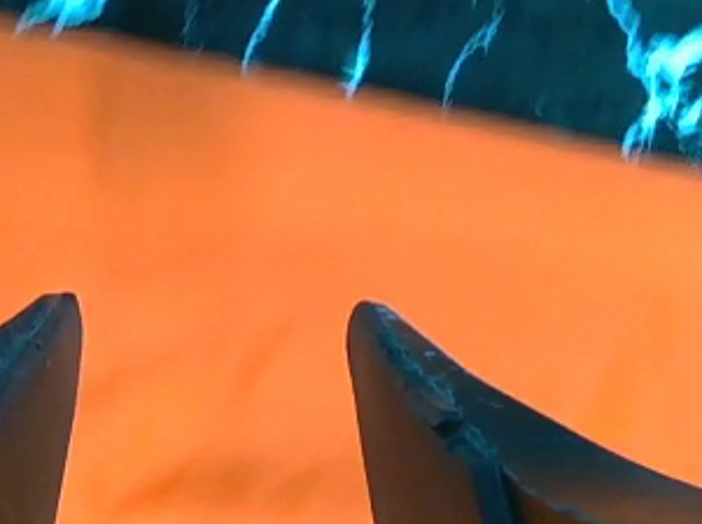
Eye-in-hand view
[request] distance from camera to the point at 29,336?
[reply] About 11.7 cm.
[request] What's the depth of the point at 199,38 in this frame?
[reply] About 22.2 cm.
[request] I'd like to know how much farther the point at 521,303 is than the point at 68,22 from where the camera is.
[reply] About 4.6 cm.
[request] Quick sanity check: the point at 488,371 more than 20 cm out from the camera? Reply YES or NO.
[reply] YES.
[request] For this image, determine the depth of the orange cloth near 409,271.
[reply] About 24.8 cm.
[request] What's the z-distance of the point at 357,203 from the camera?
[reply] About 24.1 cm.
